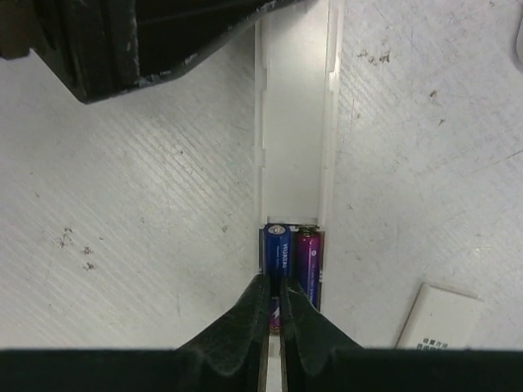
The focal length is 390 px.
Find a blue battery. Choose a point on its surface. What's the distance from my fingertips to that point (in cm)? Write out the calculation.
Where the fingertips would meet: at (274, 284), depth ≈ 14.9 cm
Blue battery: at (278, 236), depth ≈ 15.0 cm
Ahead = object depth - fingertip depth = 15.0 - 14.9 = 0.1 cm
Right of the fingertips ≈ 0.2 cm
Down from the fingertips ≈ -1.8 cm
Total distance = √(ahead² + right² + down²) = √(0.1² + 0.2² + (-1.8)²) = 1.8 cm
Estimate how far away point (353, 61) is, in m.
0.148
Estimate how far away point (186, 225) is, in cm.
16.9
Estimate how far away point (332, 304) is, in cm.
17.8
